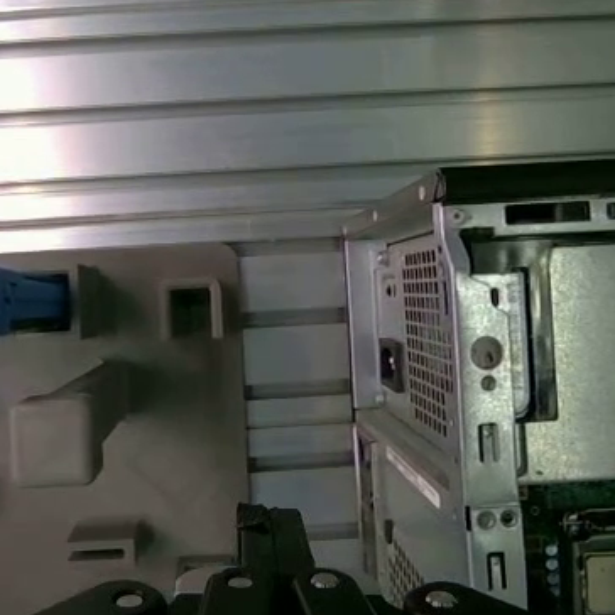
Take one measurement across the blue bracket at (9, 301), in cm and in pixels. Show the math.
Real size ≈ 2.3 cm
Edges: (9, 271), (9, 331)
Size in pixels = 331 - 271 = 60 px
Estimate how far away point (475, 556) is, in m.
0.197
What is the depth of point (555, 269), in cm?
21.3
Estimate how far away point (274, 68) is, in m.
0.375
